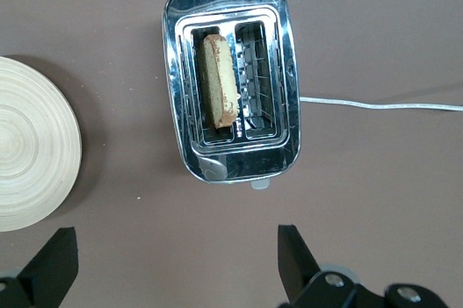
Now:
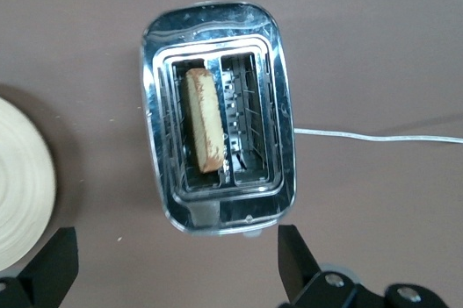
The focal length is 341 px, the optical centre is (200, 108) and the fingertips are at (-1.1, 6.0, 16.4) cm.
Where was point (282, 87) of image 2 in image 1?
[289, 52]
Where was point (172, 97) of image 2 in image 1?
[191, 62]
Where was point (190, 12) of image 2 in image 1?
out of view
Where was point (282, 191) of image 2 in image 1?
[288, 145]
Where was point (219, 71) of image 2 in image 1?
[232, 38]
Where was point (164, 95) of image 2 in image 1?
[184, 59]
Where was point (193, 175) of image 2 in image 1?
[209, 133]
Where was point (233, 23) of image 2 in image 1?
out of view
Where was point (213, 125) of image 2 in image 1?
[228, 83]
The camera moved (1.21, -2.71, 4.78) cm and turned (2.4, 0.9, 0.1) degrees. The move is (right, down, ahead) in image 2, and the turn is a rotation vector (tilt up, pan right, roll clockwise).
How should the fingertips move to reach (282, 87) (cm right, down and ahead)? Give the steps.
In image 1: (289, 52)
Lens distortion: small
Without the rotation = (289, 52) rotated by (-2.4, -0.9, -0.1) degrees = (283, 67)
Shift in y = 67 - 87 = -20 px
Pixels from centre = 67 - 108 = -41 px
Depth = (focal length * move down - pixels from centre * move ahead) / shift = (341 * (-2.71) - (-41) * 4.78) / (-20) = (-924.11 - (-195.98)) / (-20) = -728.13 / (-20) = 36.4 cm
Right of the camera = (x - centre x) * depth / focal length = (282 - 200) * 36.4 / 341 = 8.8 cm
Down from the camera = (y - centre y) * depth / focal length = (87 - 108) * 36.4 / 341 = -2.2 cm
From the fingertips = (right, down, depth) - fingertips = (8.8, -2.2, 36.4) - (-1.1, 6.0, 16.4) = (9.9, -8.2, 20.0) cm
Would the fingertips close on that exact spot? no
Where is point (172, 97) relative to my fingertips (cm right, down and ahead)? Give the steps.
In image 1: (191, 62)
Lens distortion: small
Without the rotation = (191, 62) rotated by (-2.4, -0.9, -0.1) degrees = (186, 76)
Shift in y = 76 - 97 = -21 px
Pixels from centre = 76 - 108 = -32 px
Depth = (focal length * move down - pixels from centre * move ahead) / shift = (341 * (-2.71) - (-32) * 4.78) / (-21) = (-924.11 - (-152.96)) / (-21) = -771.15 / (-21) = 36.7 cm
Right of the camera = (x - centre x) * depth / focal length = (172 - 200) * 36.7 / 341 = -3.0 cm
Down from the camera = (y - centre y) * depth / focal length = (97 - 108) * 36.7 / 341 = -1.2 cm
From the fingertips = (right, down, depth) - fingertips = (-3.0, -1.2, 36.7) - (-1.1, 6.0, 16.4) = (-1.9, -7.2, 20.3) cm
Would the fingertips close on that exact spot? no
